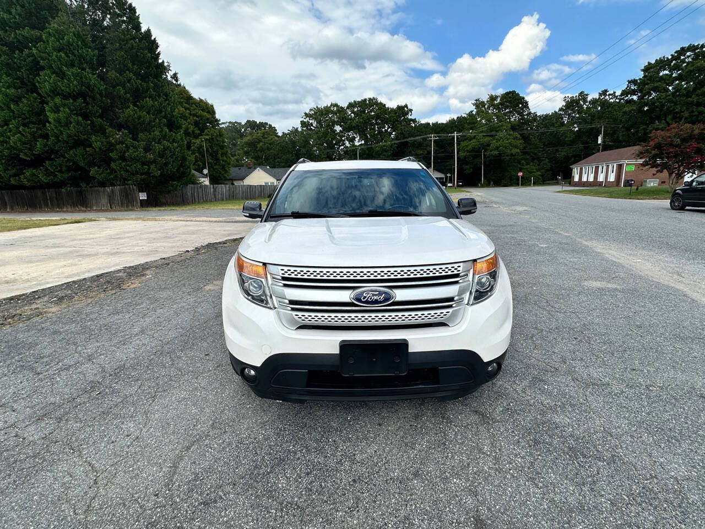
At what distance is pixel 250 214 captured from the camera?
389 cm

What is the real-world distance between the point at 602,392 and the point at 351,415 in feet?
5.99

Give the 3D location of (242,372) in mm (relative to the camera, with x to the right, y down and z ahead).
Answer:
(-656, 643, 2176)

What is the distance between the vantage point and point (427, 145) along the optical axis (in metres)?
73.1

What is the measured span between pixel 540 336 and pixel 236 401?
2.87 meters

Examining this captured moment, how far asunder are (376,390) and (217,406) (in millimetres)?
1270

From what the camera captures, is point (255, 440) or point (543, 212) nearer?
point (255, 440)

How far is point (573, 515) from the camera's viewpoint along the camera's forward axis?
169 centimetres

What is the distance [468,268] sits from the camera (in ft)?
7.00

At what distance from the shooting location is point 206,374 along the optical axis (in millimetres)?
3021

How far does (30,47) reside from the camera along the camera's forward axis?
26.3m

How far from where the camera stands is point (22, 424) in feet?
7.98

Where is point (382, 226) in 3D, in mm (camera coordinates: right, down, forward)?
(214, -273, 2607)

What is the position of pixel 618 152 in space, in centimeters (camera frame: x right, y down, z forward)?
(3605, -1510, 4956)

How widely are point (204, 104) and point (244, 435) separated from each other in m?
51.7

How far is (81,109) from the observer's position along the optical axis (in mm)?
25406

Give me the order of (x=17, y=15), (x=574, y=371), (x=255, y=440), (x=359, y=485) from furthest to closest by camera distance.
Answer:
(x=17, y=15)
(x=574, y=371)
(x=255, y=440)
(x=359, y=485)

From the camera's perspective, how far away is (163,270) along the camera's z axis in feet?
22.5

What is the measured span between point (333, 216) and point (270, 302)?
1.16m

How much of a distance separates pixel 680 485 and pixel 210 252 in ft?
27.7

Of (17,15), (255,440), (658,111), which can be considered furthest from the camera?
(658,111)

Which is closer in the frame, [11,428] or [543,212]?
[11,428]

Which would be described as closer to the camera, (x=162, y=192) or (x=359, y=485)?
(x=359, y=485)
